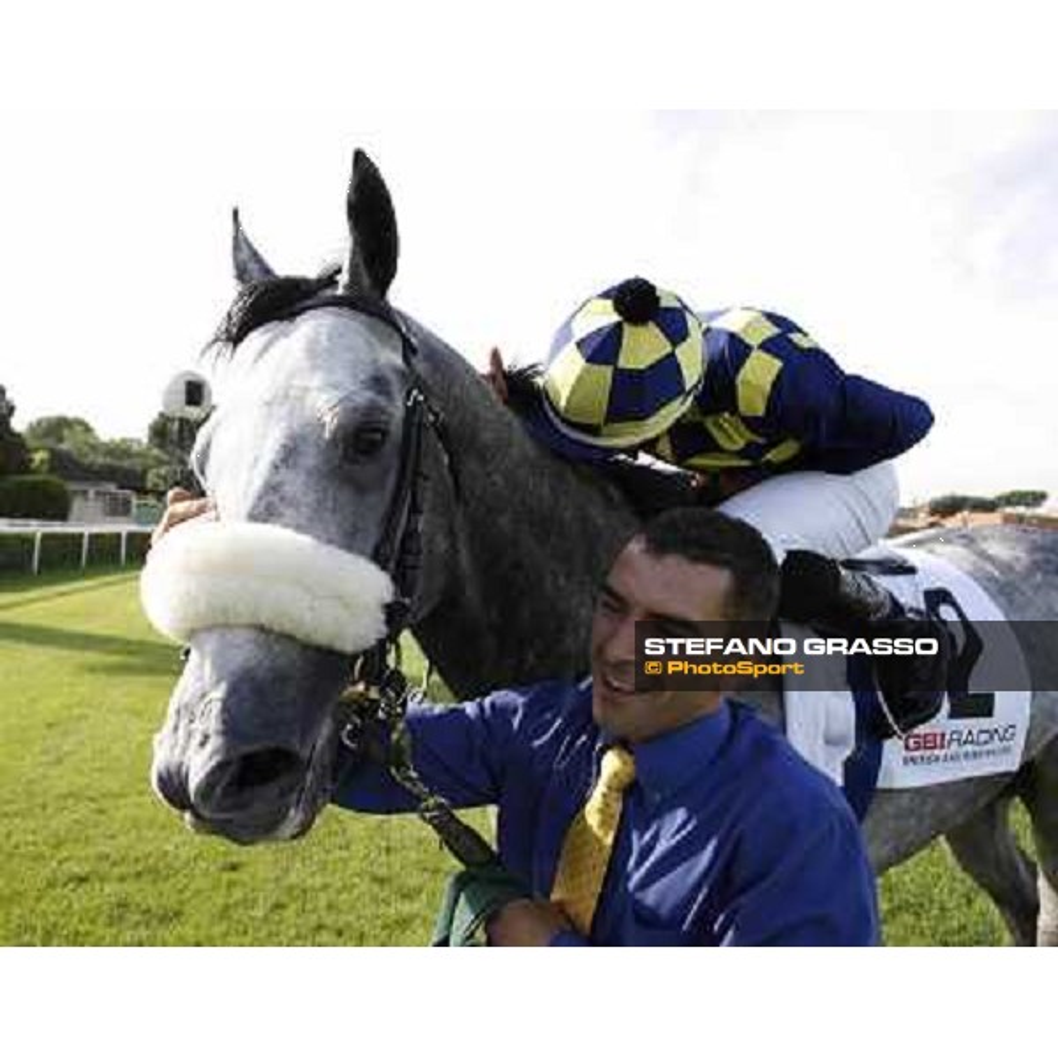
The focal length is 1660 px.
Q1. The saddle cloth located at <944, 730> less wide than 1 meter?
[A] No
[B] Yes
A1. B

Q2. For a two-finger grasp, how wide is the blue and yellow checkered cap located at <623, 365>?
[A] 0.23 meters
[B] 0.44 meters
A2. A

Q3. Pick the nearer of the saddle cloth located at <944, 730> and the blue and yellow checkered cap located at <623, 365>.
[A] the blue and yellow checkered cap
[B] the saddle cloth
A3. A

